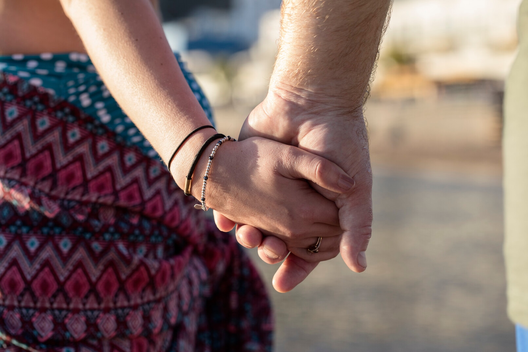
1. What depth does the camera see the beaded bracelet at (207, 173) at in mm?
Approximately 507 millimeters.
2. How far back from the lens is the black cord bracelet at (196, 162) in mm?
Approximately 505 millimeters.
